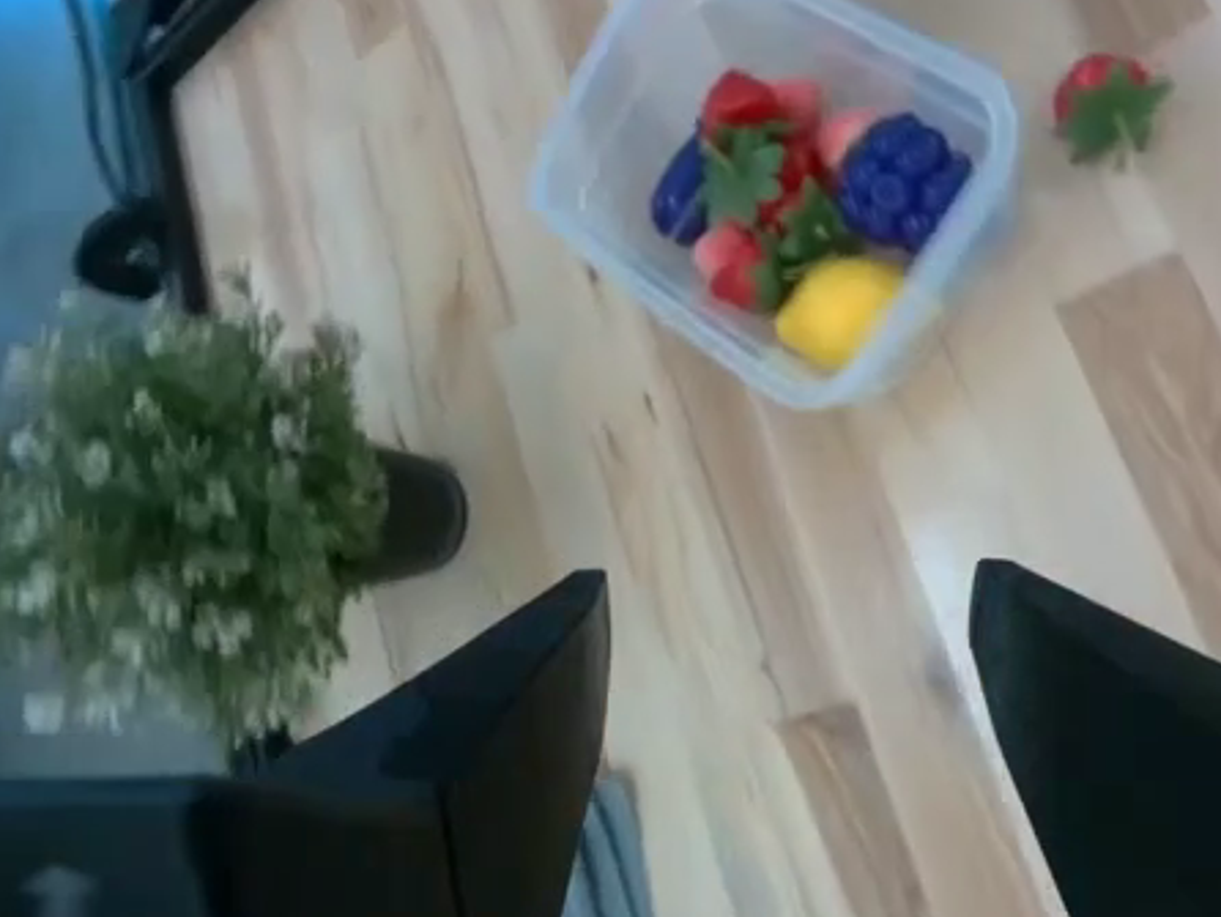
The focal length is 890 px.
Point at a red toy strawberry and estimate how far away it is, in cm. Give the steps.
Position in the image: (1112, 97)
Opposite edges: (1055, 91), (1152, 129)
Apparent size = √((1152 - 1055)² + (129 - 91)²) = 104 px
Physical size ≈ 3.6 cm
Distance from the camera = focal length · physical size / apparent size = 890 · 3.6 / 104 = 30.8 cm
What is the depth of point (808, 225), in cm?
34.9
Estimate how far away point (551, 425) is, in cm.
45.4
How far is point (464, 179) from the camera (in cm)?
49.8
